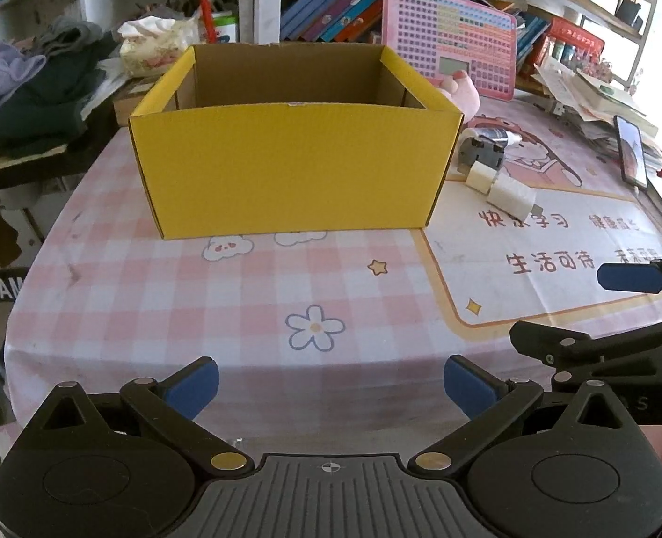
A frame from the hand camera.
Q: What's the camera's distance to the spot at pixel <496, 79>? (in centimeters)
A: 62.4cm.
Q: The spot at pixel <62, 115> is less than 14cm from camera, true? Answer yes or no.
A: No.
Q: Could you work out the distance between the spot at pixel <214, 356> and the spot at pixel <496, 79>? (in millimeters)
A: 766mm.
